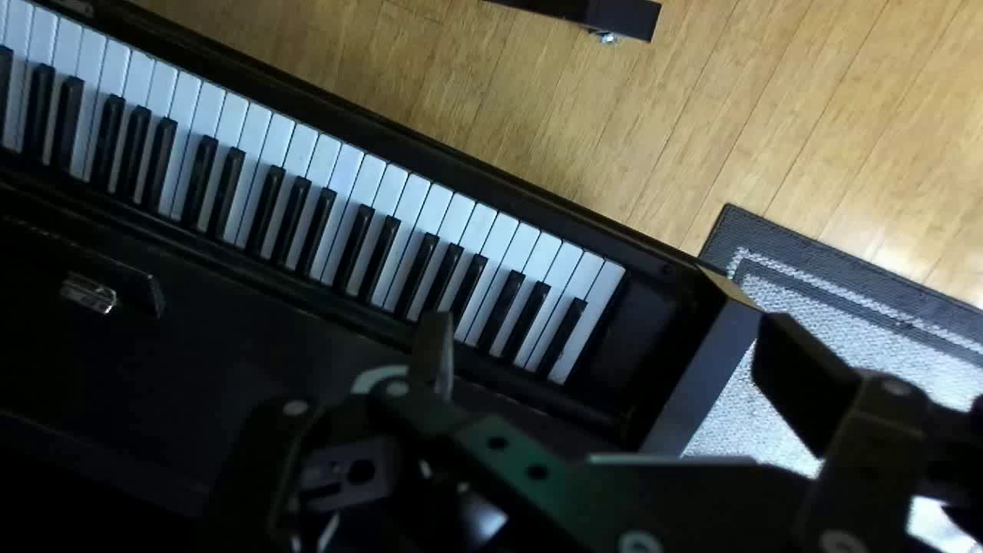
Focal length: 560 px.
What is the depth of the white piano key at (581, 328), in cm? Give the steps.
Actual size ≈ 14.3 cm
Edge pixels: (553, 381), (616, 264)
Size in pixels = √((616 − 553)² + (381 − 264)²) = 133 px
Distance = focal length × actual size ÷ size in pixels = 560 × 14.3 ÷ 133 = 60.2 cm
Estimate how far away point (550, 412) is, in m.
0.578
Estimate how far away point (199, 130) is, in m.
0.550
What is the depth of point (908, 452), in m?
0.090
